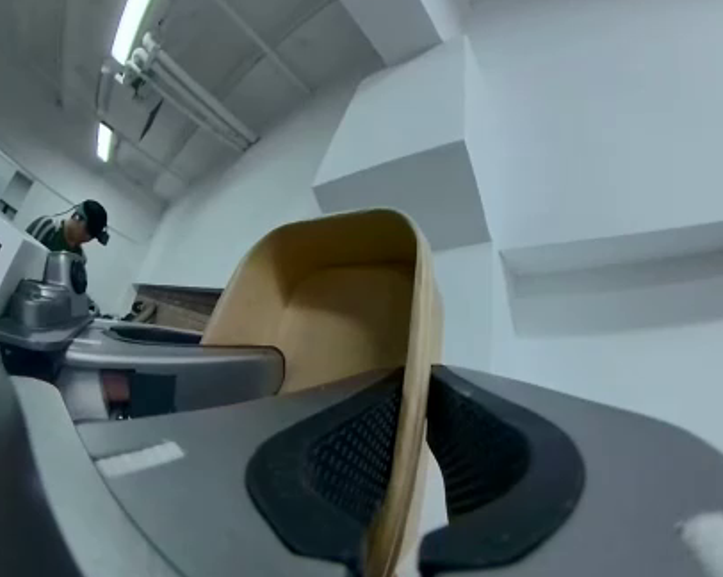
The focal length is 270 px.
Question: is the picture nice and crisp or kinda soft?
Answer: it's kinda soft and a bit blurry overall.

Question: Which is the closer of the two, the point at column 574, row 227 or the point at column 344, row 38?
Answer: The point at column 574, row 227, it seems.

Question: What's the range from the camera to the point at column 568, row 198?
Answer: 39.7 centimeters or so.

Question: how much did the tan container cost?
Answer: can't tell what it cost just from the photo.

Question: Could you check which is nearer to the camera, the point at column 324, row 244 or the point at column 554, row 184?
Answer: The point at column 324, row 244 is the nearer one.

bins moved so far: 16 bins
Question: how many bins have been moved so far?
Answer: 16 bins have been moved so far.

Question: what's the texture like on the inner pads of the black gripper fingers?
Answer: they have a fine grid-like, mesh-looking texture.

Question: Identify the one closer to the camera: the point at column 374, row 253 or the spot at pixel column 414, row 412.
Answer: The closer one is the spot at pixel column 414, row 412.

